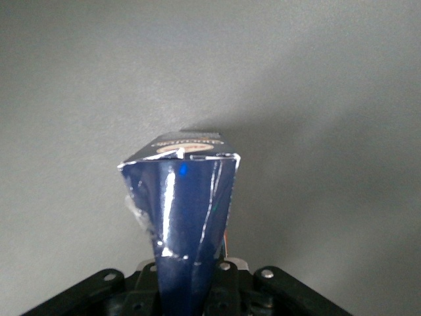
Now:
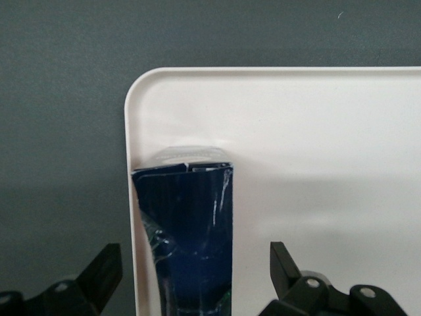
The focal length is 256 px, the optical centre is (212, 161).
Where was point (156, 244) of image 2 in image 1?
moved
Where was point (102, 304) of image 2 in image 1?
on the gripper
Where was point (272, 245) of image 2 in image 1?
on the gripper
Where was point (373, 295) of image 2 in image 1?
on the gripper
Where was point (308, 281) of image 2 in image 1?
on the gripper
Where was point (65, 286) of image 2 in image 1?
on the gripper
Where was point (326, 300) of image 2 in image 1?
on the gripper
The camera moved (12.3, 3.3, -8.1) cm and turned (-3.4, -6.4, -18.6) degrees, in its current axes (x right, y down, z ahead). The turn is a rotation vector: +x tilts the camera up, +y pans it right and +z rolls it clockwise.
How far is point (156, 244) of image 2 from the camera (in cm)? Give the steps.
Match in image 1: it moved, so can't triangulate
Depth by eye ~ 14.2 cm
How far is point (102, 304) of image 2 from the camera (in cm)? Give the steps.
Match in image 1: it moves with the camera, so can't triangulate
Depth by eye ~ 12.3 cm
